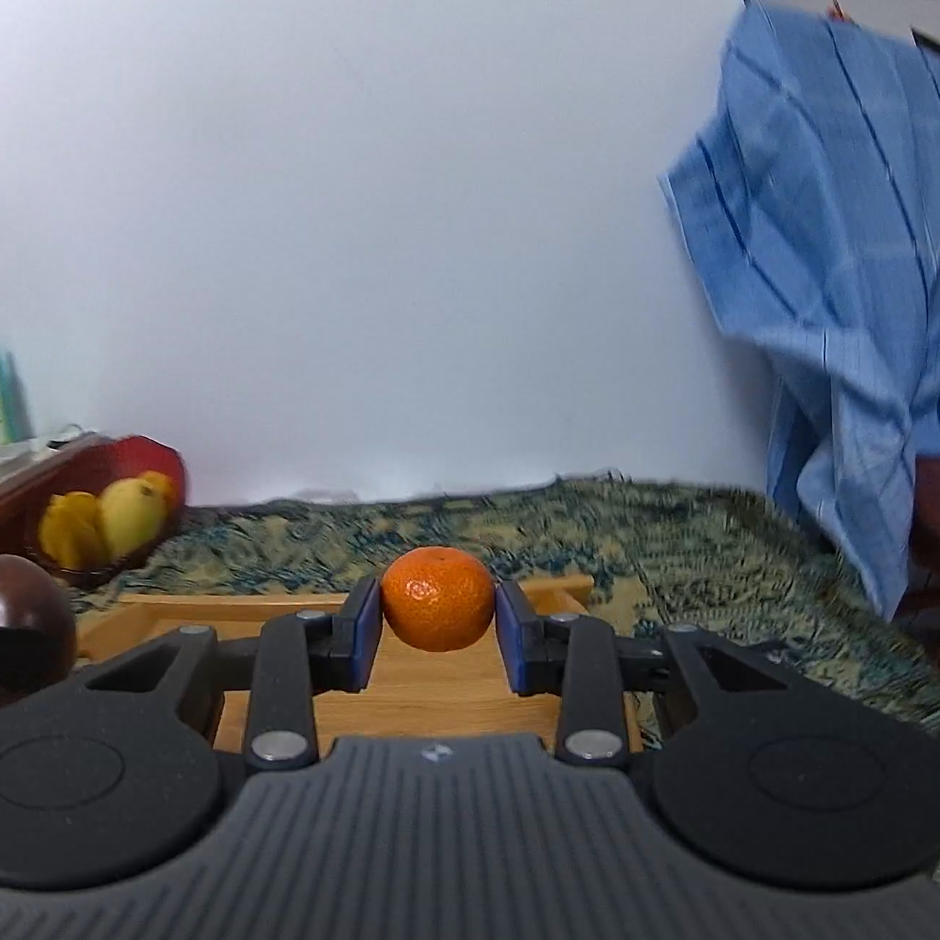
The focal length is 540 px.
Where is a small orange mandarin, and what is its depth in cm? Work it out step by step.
Location: (437, 596)
Edge pixels: (437, 547), (437, 652)
Size in the image = 652 - 547 = 105 px
Actual size: about 2.8 cm
Distance = focal length * actual size / size in the image = 540 * 2.8 / 105 = 14.4 cm
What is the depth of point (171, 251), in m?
0.65
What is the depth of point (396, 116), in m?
0.58
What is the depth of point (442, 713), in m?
0.28
